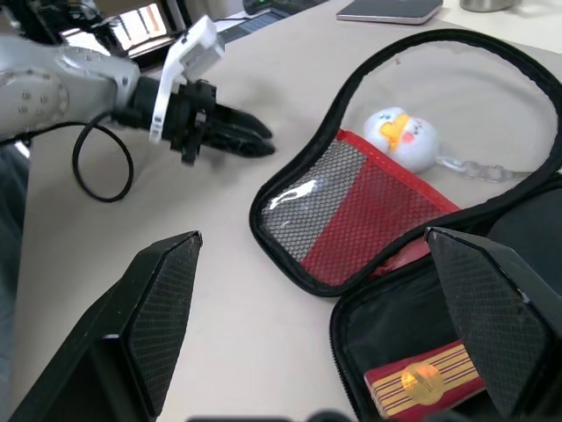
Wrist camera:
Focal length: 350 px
Can you tell how far the striped handle at pixel [430, 379] is from the camera? Report lengths in m. Answer: 0.173 m
How do the spot at pixel [536, 14] and the spot at pixel [558, 156] compare, which is closer to the camera? Answer: the spot at pixel [558, 156]
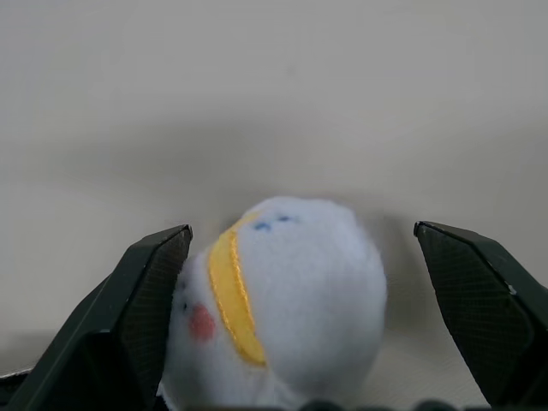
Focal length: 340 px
Can you tell how far the plush charm at pixel [278, 300] is from the camera? Report lengths in m. Answer: 0.071 m
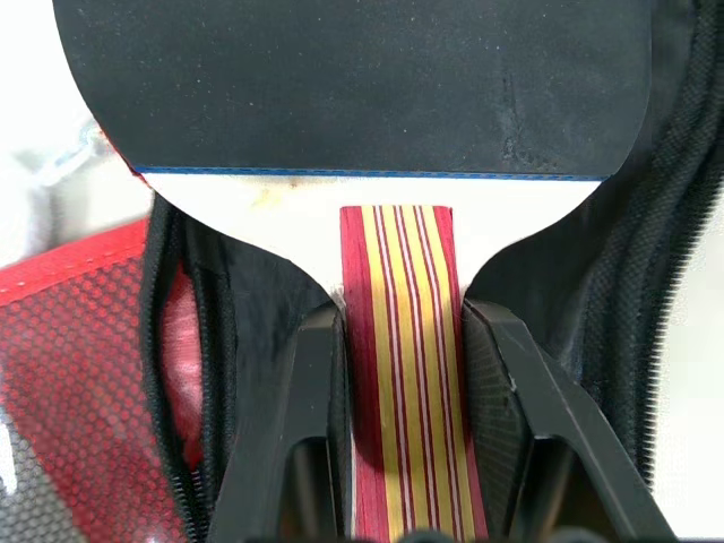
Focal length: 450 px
Can you tell how far the table tennis paddle at pixel [350, 84] is from the camera? Report lengths in m. Answer: 0.097 m
